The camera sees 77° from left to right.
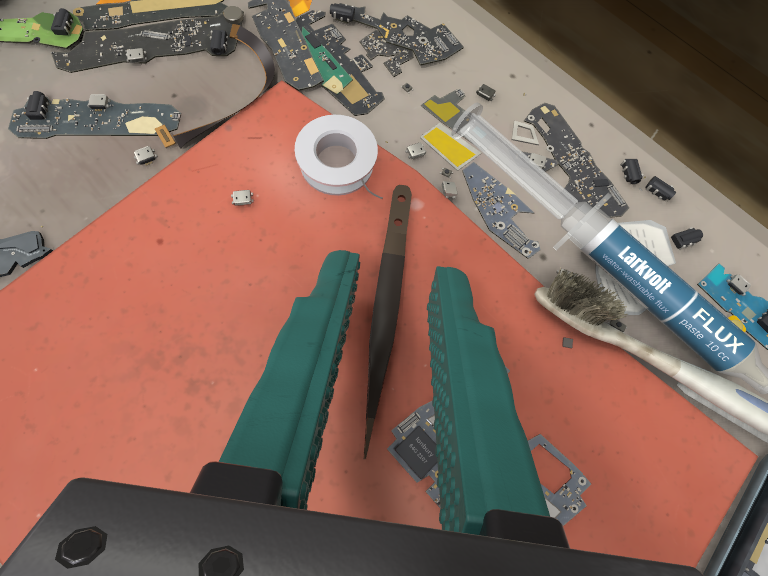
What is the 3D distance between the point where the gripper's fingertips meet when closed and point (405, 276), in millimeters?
33

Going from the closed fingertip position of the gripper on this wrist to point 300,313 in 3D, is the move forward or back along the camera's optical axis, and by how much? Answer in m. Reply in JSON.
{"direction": "back", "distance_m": 0.046}

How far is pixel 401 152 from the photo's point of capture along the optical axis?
22.4cm

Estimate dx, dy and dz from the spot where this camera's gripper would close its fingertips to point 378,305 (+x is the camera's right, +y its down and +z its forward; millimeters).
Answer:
(-6, 9, 22)

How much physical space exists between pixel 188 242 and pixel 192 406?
0.220 ft

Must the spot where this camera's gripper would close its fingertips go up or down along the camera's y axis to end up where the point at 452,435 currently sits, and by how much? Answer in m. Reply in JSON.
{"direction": "down", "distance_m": 0.032}

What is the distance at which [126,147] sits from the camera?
21.4 cm

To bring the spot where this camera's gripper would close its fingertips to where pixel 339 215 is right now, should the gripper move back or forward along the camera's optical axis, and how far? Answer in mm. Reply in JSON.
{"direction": "forward", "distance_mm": 40}

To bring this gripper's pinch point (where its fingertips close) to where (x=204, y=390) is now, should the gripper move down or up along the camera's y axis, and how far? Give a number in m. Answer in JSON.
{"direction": "down", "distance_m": 0.041}

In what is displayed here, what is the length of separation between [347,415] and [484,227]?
0.101 metres

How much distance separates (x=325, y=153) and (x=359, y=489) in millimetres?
142

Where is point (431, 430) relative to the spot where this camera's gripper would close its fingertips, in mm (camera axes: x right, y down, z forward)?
(14, 56, 12)

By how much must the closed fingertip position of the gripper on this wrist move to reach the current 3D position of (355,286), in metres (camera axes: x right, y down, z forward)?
(-0.013, 0.002, -0.018)

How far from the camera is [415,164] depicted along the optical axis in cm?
22.2

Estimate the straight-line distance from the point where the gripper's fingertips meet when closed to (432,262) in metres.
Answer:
0.040

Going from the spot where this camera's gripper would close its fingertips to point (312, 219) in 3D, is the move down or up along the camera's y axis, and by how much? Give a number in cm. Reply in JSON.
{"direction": "up", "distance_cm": 2.7}

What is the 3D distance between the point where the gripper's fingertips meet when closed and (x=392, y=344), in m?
0.029

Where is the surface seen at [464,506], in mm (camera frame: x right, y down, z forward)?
(13, 35, 78)

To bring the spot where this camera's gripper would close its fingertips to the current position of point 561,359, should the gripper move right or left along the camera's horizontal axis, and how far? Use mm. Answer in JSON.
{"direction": "right", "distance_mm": 68}

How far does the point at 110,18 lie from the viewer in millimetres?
236
